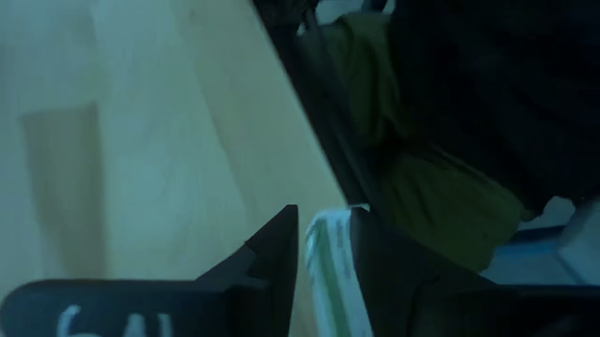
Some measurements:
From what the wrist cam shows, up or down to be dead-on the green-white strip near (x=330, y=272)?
Down

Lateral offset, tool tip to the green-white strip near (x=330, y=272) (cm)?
0.5 centimeters right

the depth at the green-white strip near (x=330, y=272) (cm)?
16.1 centimeters

